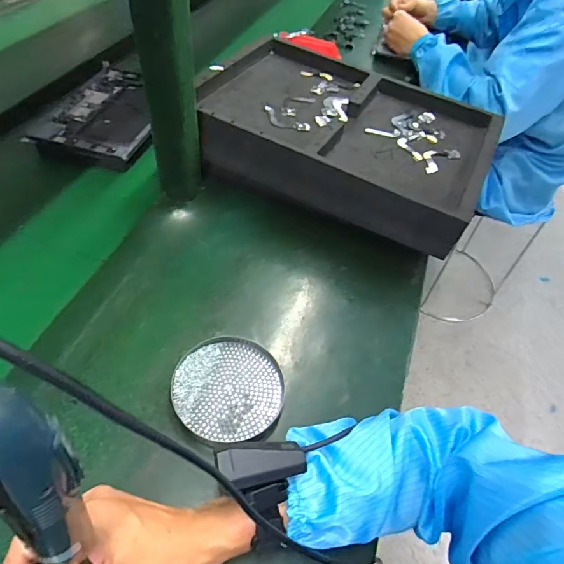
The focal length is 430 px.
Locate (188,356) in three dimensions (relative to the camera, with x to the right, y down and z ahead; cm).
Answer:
(-10.0, 7.9, 46.2)

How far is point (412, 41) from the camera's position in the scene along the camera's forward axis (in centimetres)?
93.9

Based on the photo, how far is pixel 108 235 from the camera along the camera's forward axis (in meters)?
0.564

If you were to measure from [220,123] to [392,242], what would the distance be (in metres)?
0.281

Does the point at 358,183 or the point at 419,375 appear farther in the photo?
the point at 419,375

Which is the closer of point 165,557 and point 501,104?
point 165,557

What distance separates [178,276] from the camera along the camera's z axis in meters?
0.541

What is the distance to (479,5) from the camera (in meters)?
1.179

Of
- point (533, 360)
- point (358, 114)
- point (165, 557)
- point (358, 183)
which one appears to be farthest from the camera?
point (533, 360)

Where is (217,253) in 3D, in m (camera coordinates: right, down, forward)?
(-0.086, -0.038, 0.575)

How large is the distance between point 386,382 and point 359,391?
3.3cm

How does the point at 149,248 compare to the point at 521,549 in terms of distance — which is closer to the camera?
the point at 521,549

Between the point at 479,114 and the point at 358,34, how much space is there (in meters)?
0.568

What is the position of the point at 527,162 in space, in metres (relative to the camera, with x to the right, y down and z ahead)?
(0.591, -0.287, 1.042)

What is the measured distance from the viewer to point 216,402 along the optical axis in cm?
44.0

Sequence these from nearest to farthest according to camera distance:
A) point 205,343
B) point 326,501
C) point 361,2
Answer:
point 326,501
point 205,343
point 361,2

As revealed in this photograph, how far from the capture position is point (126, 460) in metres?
0.402

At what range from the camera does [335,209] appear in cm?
59.0

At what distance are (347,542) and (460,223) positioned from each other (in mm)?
357

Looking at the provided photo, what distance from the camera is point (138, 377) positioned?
0.453 metres

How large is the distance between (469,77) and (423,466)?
0.781 meters

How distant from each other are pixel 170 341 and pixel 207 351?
4.5cm

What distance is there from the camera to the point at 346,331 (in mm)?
528
